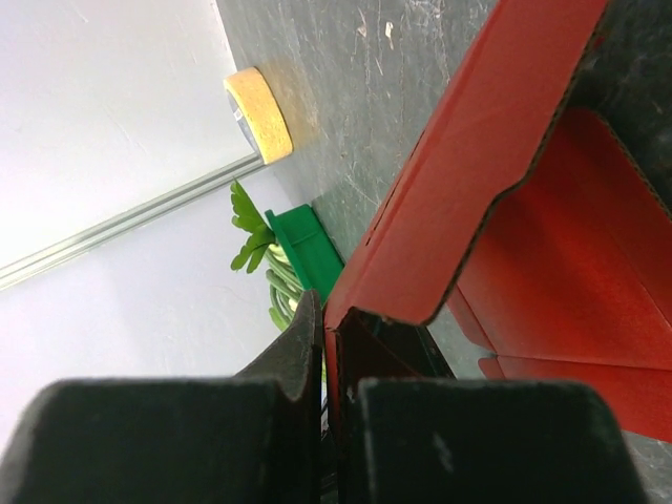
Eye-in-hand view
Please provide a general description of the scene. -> A black gripper at the bottom of the view is positioned at a red cardboard item with raised panels, resting on a worn dark grey surface. A yellow ring-shaped object, a green container and some leafy green items are visible to the left. A white surface with a metallic-looking strip occupies the left side of the view.
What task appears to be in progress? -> The gripper appears to be manipulating a flap of a red cardboard box.
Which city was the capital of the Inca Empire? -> The capital of the Inca Empire was Cusco.
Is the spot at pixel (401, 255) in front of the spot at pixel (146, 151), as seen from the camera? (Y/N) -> Y
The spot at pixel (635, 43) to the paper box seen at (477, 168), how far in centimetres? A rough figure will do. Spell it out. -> five centimetres
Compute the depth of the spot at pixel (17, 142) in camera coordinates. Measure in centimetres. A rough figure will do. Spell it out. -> fifty-seven centimetres
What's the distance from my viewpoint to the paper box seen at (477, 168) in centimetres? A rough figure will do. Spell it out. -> seven centimetres
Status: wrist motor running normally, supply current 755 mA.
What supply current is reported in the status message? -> 755 mA
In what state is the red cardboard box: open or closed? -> Open
